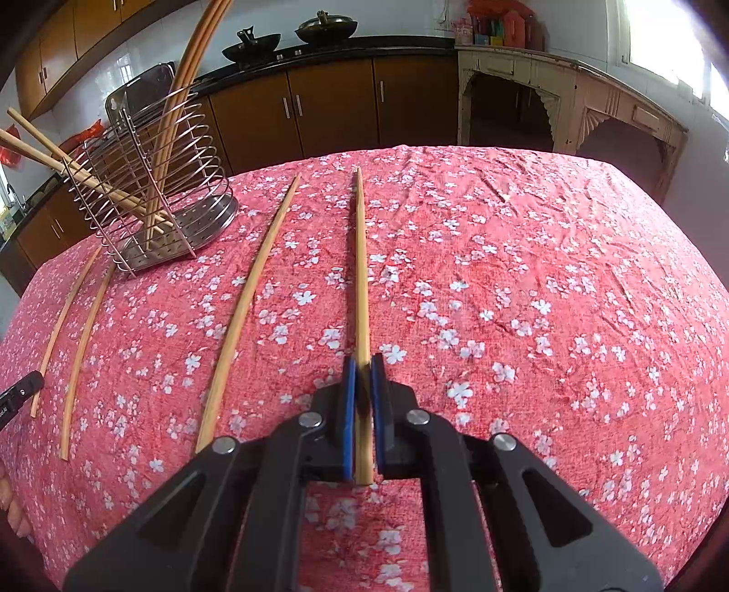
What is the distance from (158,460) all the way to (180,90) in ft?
0.756

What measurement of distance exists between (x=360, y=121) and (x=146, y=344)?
1.318 metres

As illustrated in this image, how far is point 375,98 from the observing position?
41.43 inches

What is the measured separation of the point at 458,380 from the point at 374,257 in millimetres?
96

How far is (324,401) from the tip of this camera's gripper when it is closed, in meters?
0.041

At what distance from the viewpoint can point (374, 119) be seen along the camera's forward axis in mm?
1137

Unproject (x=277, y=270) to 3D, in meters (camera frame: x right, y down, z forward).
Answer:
(-0.057, -0.018, 0.182)

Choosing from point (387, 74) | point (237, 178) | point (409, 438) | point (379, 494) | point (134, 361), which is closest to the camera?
point (409, 438)

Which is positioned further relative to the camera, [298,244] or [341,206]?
[341,206]

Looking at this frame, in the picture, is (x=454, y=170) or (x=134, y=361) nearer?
(x=134, y=361)

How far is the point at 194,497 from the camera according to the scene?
4.6 cm

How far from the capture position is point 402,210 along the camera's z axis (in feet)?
0.706

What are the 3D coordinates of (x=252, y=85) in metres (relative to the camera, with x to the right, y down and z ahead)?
(-0.488, -0.936, 0.902)

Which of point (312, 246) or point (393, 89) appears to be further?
point (393, 89)

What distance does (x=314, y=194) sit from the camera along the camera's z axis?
24.5cm

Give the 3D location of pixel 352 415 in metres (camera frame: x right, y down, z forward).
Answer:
(-0.003, 0.036, 0.080)

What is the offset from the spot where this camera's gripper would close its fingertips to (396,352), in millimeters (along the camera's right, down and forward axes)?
(15, -9, 7)

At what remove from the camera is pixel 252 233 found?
21.5 centimetres

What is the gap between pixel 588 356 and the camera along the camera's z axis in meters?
0.118

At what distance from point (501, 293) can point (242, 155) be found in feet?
4.579

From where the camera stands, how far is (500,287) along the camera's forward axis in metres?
0.156

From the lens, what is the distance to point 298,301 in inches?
6.42

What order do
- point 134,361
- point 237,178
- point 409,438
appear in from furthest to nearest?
point 237,178, point 134,361, point 409,438

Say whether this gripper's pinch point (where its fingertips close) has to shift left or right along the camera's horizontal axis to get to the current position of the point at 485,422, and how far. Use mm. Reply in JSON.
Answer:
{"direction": "right", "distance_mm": 53}

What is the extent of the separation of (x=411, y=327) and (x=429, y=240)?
0.246ft

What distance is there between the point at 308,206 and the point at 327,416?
0.194 m

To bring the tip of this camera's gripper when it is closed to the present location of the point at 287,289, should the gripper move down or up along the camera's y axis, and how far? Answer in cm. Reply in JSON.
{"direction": "up", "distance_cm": 4.1}
